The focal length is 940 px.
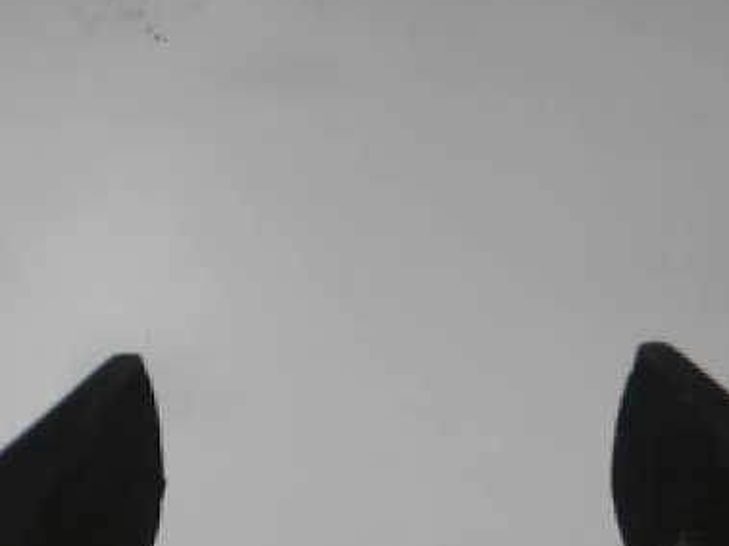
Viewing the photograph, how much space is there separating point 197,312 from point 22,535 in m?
0.312

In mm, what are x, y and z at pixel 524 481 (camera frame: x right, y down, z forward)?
(63, 83, 377)

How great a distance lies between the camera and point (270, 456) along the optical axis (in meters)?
0.376

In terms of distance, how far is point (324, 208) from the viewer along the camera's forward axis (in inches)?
16.06

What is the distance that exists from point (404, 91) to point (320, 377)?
13.7 cm

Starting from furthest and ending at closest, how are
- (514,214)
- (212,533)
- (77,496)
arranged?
(514,214)
(212,533)
(77,496)

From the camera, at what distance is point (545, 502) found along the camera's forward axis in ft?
1.228

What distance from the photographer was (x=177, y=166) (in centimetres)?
41.1

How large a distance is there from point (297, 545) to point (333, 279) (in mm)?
106

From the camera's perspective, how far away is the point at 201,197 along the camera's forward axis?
40.7 centimetres

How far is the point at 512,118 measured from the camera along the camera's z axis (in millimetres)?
425

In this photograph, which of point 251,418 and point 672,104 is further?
point 672,104

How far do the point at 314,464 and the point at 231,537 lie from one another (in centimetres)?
4.1

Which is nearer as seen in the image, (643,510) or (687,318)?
(643,510)

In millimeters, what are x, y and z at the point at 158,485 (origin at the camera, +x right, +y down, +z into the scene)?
(-26, 26, 121)

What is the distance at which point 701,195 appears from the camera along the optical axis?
417 mm

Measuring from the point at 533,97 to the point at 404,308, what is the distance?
0.118m

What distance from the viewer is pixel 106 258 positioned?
39.7 centimetres

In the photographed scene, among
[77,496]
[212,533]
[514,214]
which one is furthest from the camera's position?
[514,214]

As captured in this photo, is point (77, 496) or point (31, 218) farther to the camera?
point (31, 218)

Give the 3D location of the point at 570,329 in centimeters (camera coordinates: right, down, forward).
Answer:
(8.7, 2.4, 39.6)

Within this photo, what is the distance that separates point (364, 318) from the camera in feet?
1.292

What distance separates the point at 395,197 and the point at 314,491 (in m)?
0.128
